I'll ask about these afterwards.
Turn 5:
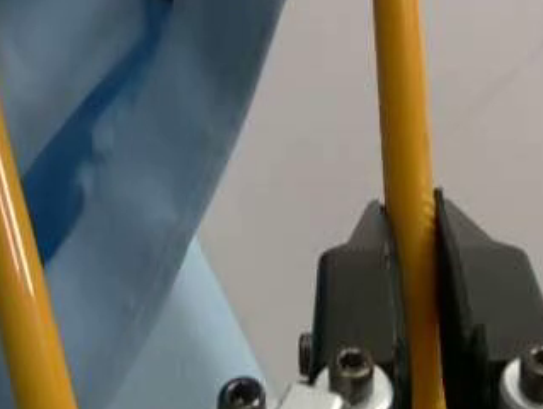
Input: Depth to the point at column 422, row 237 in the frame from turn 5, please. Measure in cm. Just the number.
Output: 12.4
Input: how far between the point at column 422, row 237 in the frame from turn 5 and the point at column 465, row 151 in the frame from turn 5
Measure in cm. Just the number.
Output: 58.9
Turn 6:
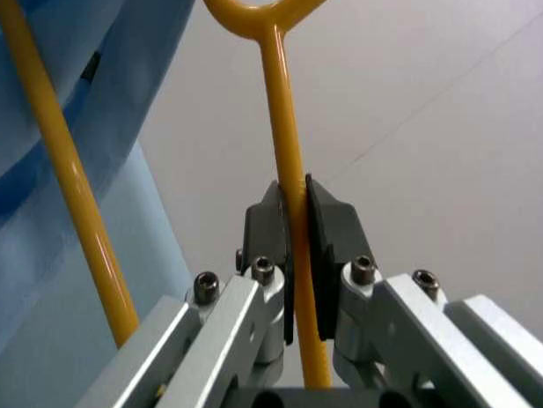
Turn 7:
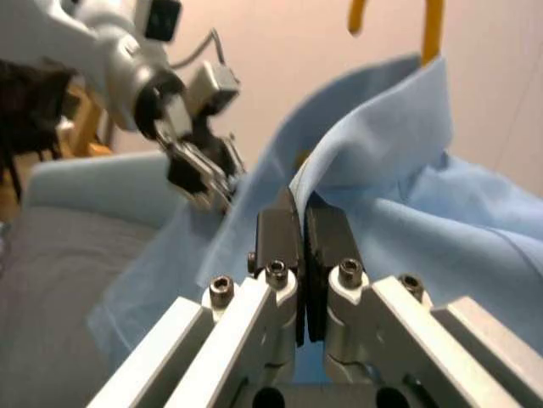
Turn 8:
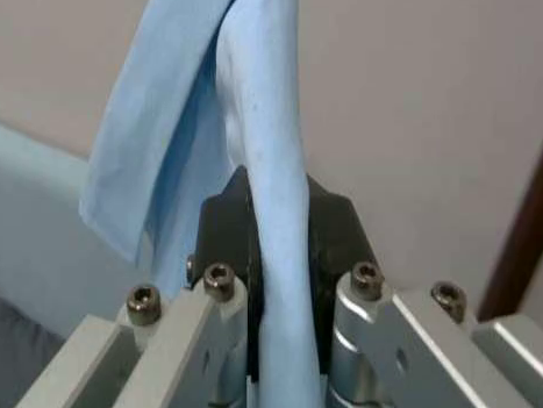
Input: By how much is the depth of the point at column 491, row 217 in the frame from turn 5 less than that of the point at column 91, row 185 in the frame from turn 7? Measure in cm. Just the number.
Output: 39.6
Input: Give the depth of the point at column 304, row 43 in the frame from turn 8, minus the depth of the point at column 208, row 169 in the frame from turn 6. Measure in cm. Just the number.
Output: -10.6
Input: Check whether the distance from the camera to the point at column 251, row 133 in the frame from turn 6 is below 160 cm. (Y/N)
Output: Y
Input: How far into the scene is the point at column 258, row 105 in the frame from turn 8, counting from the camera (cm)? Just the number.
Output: 12.3
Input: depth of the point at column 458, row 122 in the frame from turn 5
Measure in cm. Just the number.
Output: 68.1
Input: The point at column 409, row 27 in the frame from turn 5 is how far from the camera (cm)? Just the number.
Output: 13.3
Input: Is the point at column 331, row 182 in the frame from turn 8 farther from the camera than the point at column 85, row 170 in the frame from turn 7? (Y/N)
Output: N
